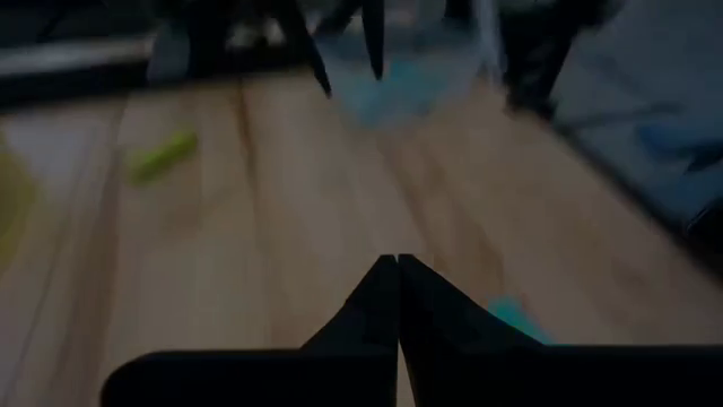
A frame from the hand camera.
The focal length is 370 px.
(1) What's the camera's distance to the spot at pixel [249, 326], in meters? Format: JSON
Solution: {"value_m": 0.252}
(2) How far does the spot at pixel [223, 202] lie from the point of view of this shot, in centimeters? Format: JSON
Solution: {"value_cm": 33.3}
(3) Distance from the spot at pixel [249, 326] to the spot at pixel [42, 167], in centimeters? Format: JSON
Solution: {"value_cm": 29.6}
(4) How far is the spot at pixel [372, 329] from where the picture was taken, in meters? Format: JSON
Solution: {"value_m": 0.062}
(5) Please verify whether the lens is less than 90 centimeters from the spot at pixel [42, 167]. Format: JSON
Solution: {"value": true}
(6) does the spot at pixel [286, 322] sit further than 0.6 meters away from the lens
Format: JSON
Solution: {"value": false}
